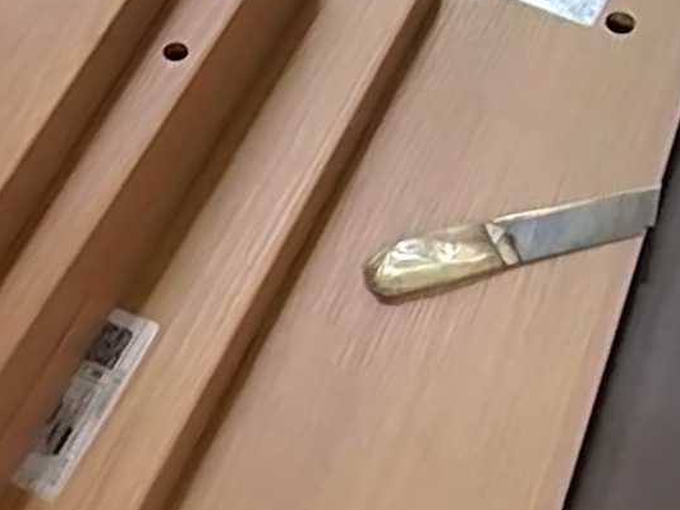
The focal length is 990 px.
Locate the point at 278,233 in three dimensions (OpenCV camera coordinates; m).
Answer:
(-0.019, -0.007, 0.318)

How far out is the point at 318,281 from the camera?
0.33m

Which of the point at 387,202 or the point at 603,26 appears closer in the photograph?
the point at 387,202

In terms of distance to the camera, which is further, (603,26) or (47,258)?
(603,26)

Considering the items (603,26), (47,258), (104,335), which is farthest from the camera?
(603,26)

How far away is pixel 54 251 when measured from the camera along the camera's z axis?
276 millimetres

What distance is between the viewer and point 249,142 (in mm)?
335

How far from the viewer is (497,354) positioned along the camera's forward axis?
0.32 m

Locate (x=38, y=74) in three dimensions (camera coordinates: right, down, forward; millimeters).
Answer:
(-83, -50, 285)

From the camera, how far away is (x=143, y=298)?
0.31 m

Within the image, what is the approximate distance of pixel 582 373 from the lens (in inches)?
11.98

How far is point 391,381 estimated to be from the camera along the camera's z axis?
313 millimetres

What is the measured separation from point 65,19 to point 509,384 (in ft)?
0.56

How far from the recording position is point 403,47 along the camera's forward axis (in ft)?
1.21

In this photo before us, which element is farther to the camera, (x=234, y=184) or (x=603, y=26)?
(x=603, y=26)

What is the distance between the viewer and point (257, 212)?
1.051 ft

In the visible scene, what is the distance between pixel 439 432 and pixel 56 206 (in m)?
0.13

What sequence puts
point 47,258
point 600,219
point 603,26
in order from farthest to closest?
1. point 603,26
2. point 600,219
3. point 47,258

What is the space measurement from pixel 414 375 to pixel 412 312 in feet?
0.07

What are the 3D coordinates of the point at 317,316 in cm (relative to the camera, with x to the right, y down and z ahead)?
(-0.7, 2.0, 32.3)

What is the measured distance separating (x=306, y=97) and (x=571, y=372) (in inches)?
5.08

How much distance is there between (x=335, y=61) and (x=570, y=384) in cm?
14.0

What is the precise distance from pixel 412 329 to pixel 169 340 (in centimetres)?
7.7
